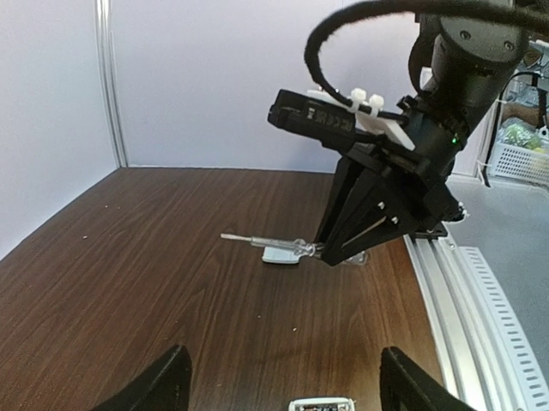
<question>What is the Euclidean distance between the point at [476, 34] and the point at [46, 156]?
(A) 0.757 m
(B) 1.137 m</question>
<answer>(A)</answer>
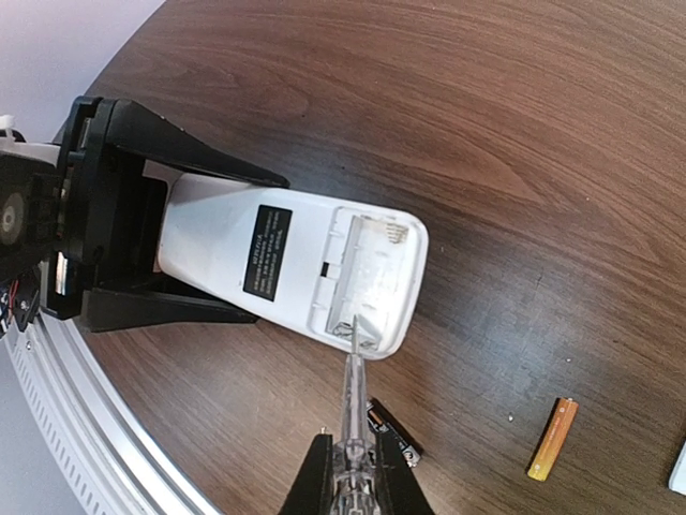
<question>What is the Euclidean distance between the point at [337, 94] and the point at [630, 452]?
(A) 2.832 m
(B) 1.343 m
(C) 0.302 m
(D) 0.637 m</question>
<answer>(C)</answer>
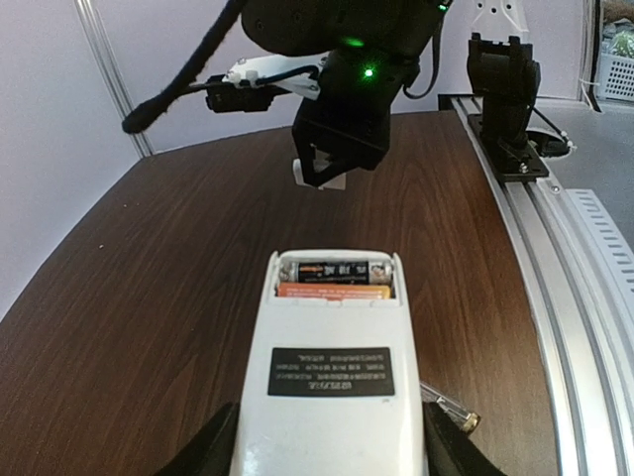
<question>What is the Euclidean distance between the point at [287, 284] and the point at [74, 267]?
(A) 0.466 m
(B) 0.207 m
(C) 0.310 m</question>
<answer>(A)</answer>
